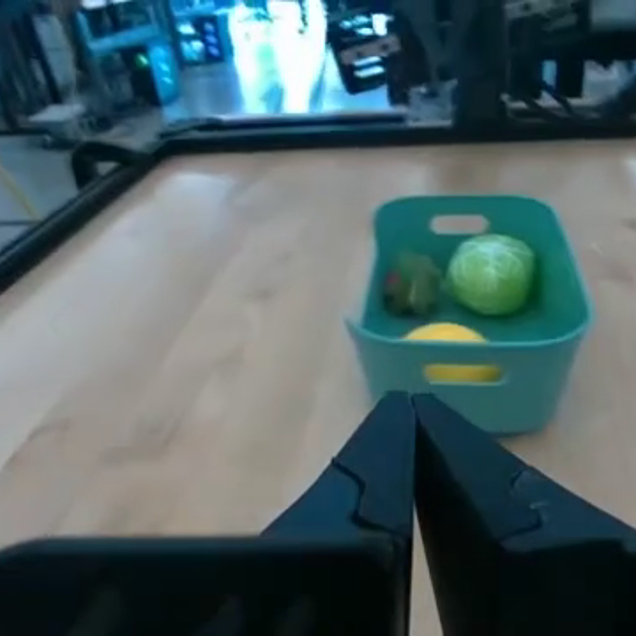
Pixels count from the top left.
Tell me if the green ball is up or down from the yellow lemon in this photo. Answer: up
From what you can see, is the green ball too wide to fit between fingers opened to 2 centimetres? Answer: Yes
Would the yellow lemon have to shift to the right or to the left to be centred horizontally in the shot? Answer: left
